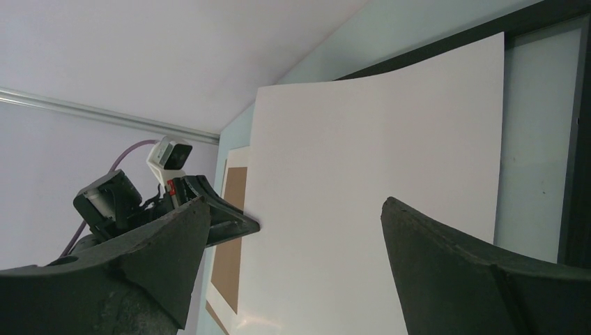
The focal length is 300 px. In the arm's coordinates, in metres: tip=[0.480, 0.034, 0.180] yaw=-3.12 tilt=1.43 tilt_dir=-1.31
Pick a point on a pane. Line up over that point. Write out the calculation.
Pane: at (540, 61)
Going straight down, the gripper lands at: (482, 233)
Gap right in the image ≈ 0.071 m
Gap up in the image ≈ 0.111 m
Image right, in the arm's axes = (cos(yaw), sin(yaw)) = (cos(-3.12), sin(-3.12)) = (-1.000, -0.022)
Image up, in the arm's axes = (-sin(yaw), cos(yaw)) = (0.022, -1.000)
Move = gap right × image right + gap up × image up = 0.071 × (-1.000, -0.022) + 0.111 × (0.022, -1.000) = (-0.069, -0.113) m
Goal = tip + move = (0.480, 0.034) + (-0.069, -0.113) = (0.411, -0.079) m
Distance to move = √((-0.069)² + (-0.113)²) = 0.132 m
Lined up before moving (within 0.02 m)? 0.132 ≥ 0.02, so no
